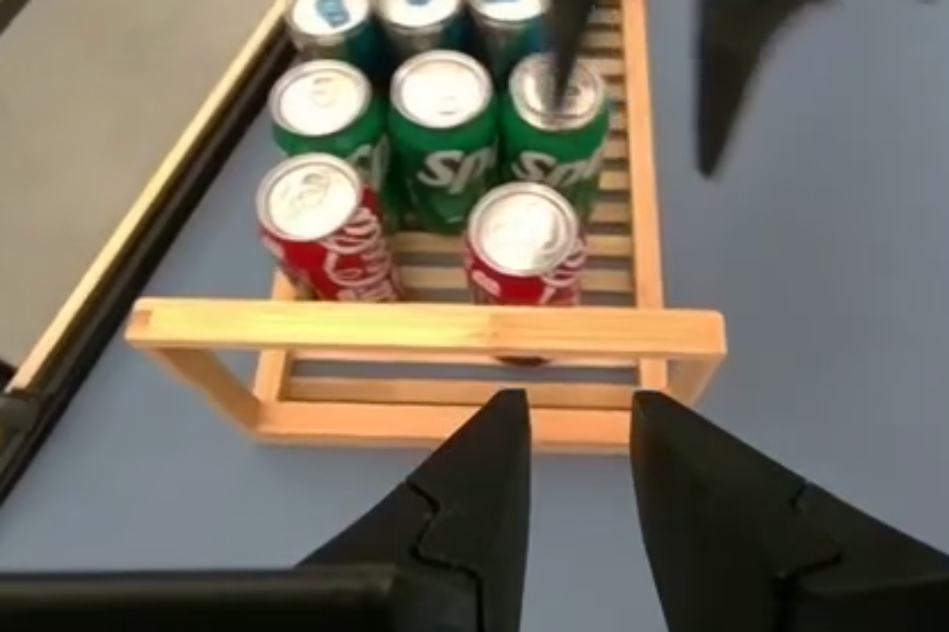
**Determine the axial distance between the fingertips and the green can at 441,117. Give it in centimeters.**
Close to 32.3 cm.

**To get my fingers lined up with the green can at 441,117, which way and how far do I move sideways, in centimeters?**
Roughly 5.0 cm to the left for the green can at 441,117.

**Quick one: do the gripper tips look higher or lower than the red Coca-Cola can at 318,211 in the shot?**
In the shot, the gripper tips appear lower than the red Coca-Cola can at 318,211.

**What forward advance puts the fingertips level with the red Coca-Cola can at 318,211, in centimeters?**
Still 28.3 cm.

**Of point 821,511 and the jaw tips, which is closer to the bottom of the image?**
Point 821,511 is nearer the bottom of the image than the jaw tips.

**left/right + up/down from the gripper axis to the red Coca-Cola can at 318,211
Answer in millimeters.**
In the gripper frame, pointing the fingers straight at the red Coca-Cola can at 318,211 calls for a shift of 112 mm to the left and 37 mm down.

